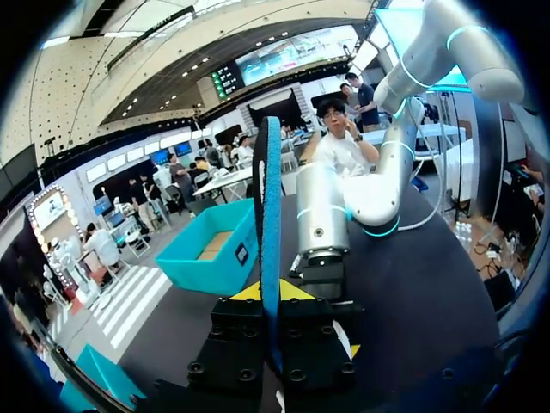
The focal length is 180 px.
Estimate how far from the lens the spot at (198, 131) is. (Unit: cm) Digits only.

668

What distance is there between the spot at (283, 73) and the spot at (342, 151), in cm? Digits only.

575

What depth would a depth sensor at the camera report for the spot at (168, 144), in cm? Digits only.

589

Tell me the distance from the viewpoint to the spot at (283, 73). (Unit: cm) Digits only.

496

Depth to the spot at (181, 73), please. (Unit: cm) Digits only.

406

